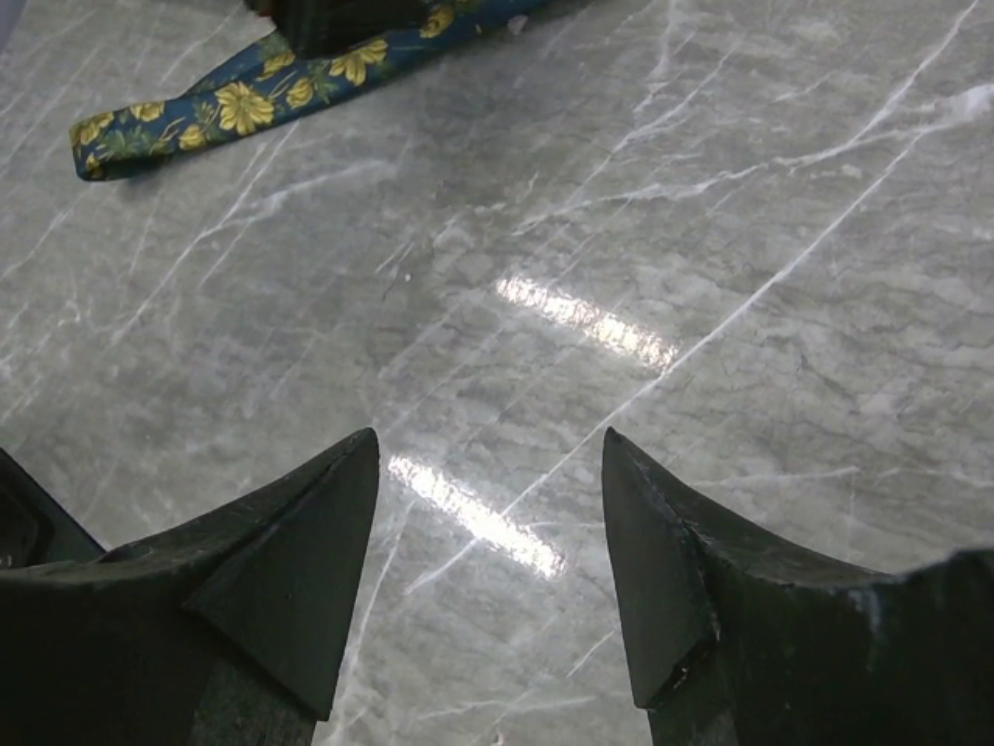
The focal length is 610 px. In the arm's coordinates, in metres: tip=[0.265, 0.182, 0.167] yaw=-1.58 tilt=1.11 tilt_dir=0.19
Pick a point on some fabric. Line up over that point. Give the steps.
Fabric: pixel (264, 89)
Spot straight below the gripper: (625, 468)
Offset right in the image ≈ -0.226 m
Offset up in the image ≈ 0.251 m
Image right, in the arm's axes = (cos(yaw), sin(yaw)) = (cos(-1.58), sin(-1.58)) = (-0.009, -1.000)
Image up, in the arm's axes = (-sin(yaw), cos(yaw)) = (1.000, -0.009)
Move = offset right × image right + offset up × image up = -0.226 × (-0.009, -1.000) + 0.251 × (1.000, -0.009) = (0.253, 0.224) m
Goal = tip + move = (0.265, 0.182) + (0.253, 0.224) = (0.518, 0.406) m
Length of the move = √(0.253² + 0.224²) = 0.338 m
Lined up before the move (within 0.02 m)? 0.338 ≥ 0.02, so no
